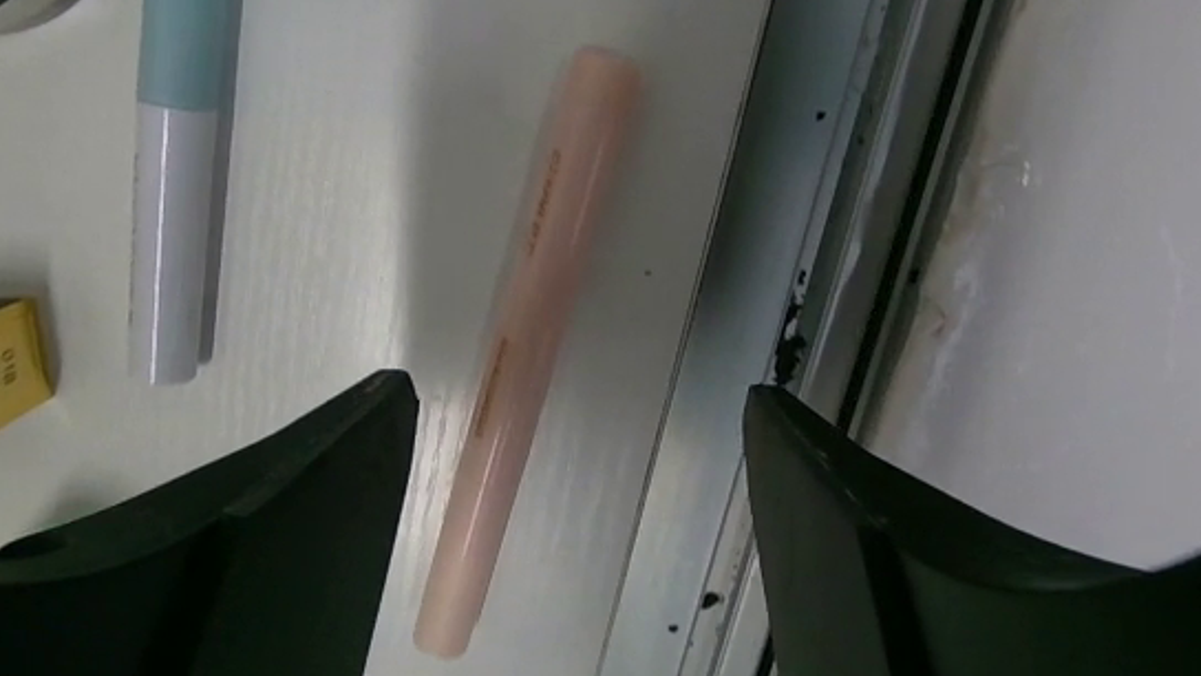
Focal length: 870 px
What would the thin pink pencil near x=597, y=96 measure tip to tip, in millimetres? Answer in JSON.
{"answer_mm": 131}
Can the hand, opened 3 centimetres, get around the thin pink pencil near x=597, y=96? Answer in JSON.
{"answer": true}
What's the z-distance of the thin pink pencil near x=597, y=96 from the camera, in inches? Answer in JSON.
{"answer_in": 6.5}
